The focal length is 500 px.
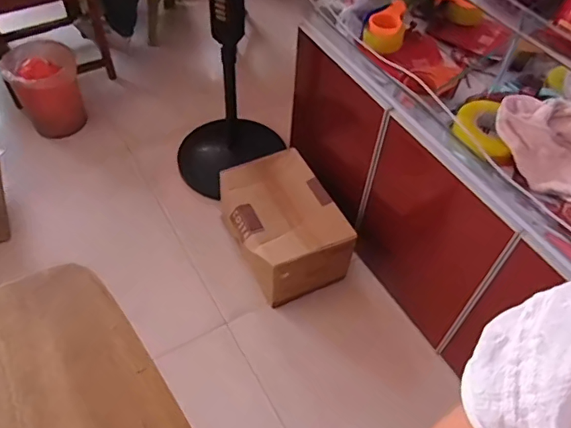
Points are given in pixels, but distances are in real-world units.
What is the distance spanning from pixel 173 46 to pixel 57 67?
556 mm

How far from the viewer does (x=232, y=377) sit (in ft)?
4.328

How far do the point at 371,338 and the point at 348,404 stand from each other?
0.191 metres

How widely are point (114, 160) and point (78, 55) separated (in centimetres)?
68.3

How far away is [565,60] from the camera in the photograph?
108.4 centimetres

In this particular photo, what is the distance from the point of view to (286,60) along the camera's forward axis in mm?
2009

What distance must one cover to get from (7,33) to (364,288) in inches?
72.11

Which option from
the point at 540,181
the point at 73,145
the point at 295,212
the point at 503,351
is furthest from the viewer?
the point at 73,145

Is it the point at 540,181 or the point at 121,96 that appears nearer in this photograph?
the point at 540,181

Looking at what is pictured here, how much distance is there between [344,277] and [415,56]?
629mm

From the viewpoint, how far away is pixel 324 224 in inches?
55.48

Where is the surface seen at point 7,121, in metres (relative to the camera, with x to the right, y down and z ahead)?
(-1.274, -0.422, 2.300)

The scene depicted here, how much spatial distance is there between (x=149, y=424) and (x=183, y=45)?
1.884m

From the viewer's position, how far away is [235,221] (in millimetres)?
1442

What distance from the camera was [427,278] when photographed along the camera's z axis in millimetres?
1493

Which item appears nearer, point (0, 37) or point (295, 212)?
point (295, 212)

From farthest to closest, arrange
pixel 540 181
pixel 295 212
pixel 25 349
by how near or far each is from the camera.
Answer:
pixel 295 212 → pixel 540 181 → pixel 25 349

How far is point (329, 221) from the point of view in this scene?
1.419 metres

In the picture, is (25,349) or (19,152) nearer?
(25,349)

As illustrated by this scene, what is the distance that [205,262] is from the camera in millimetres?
1546

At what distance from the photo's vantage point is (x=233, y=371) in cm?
133.2

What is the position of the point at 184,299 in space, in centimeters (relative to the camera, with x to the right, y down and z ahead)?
(-29.8, 25.3, 147.5)

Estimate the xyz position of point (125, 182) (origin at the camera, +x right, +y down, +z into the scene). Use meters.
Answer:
(-0.558, -0.109, 1.752)
